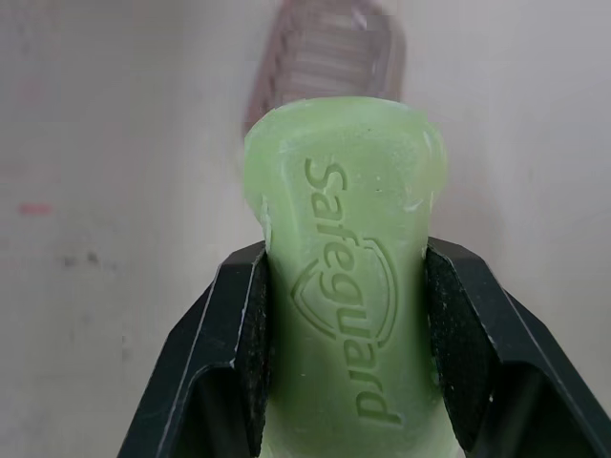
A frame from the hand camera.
Question: From the camera, how far is the pale green soap bar seen at (347, 258)?
Answer: Approximately 80 millimeters

Question: What's the distance from my viewpoint to the spot at (247, 190)?
Answer: Approximately 92 millimeters

Question: 47 millimeters — is the spot at (405, 442) closer than that to the camera? Yes or no?
Answer: No

